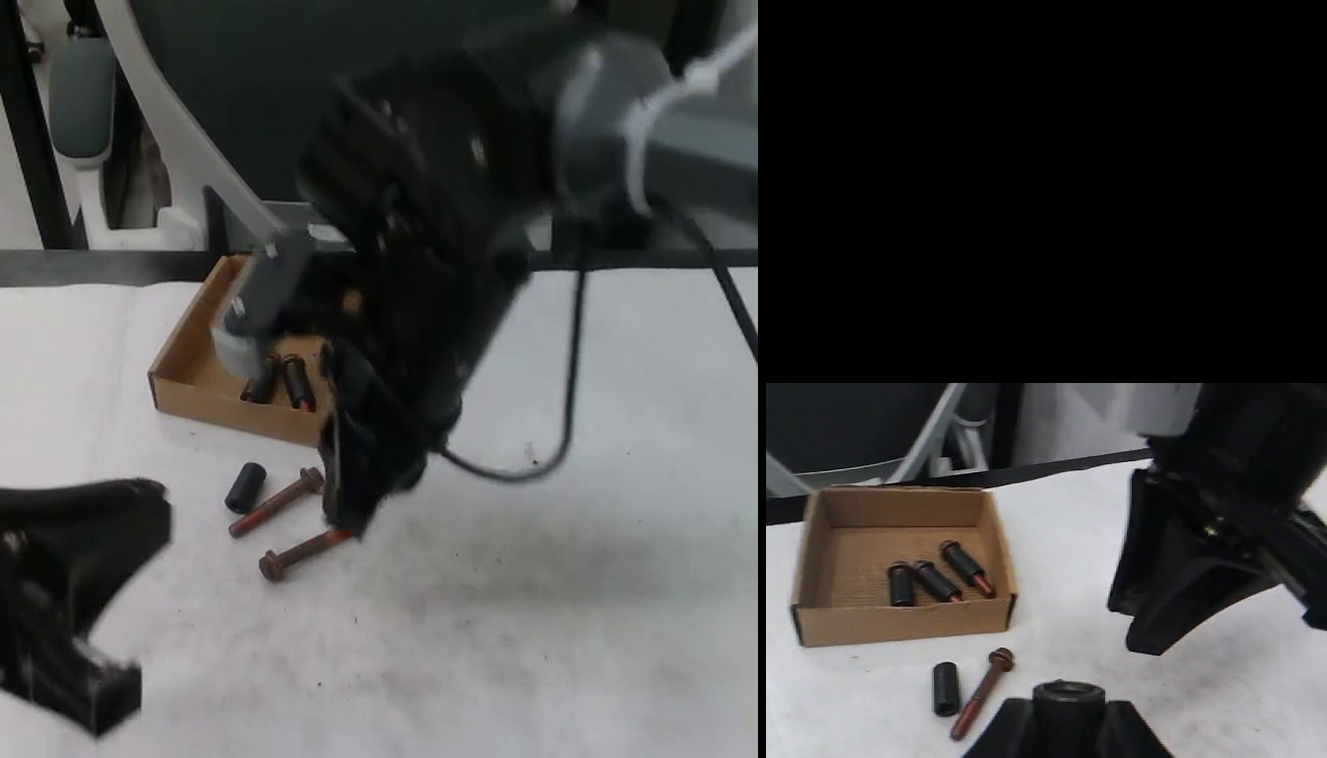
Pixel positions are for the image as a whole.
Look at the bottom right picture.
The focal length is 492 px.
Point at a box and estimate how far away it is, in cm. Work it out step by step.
Location: (903, 625)
Edge pixels: (796, 569), (1009, 552)
Apparent size = √((1009 − 796)² + (569 − 552)²) = 214 px
Real size ≈ 16.0 cm
Depth = focal length × real size ÷ apparent size = 492 × 16.0 ÷ 214 = 36.8 cm
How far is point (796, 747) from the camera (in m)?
0.300
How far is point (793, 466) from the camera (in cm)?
71.3
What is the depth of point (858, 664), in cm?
35.4
